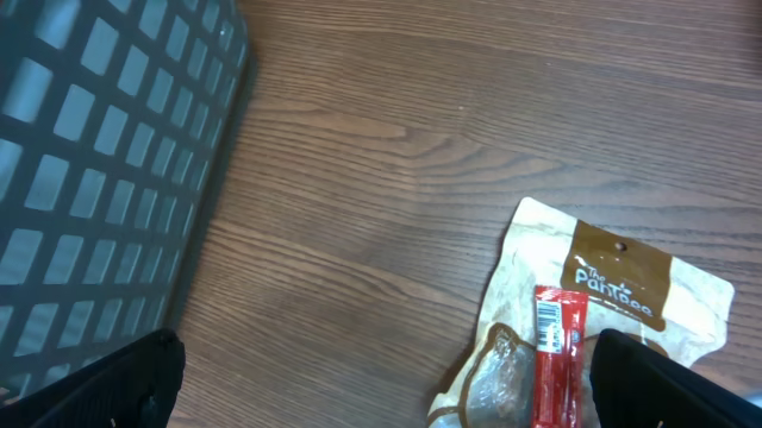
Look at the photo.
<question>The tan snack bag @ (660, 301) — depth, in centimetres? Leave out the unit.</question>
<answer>26.2</answer>
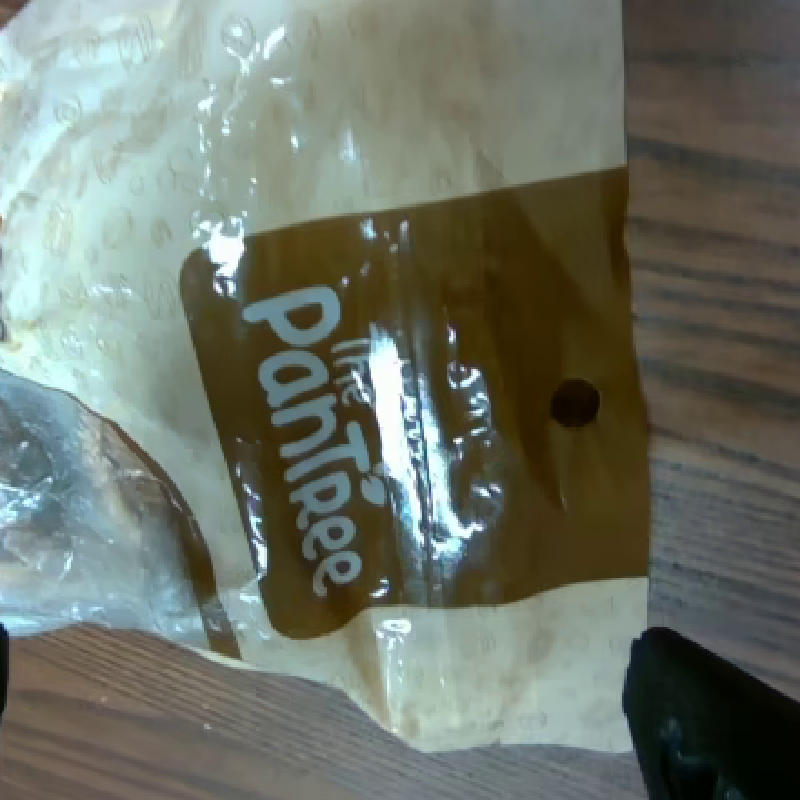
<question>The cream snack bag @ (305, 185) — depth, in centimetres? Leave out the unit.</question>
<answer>9.7</answer>
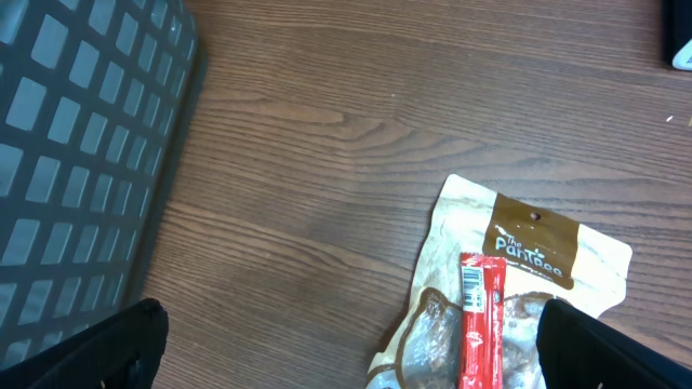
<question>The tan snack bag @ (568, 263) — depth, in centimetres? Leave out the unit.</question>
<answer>27.1</answer>
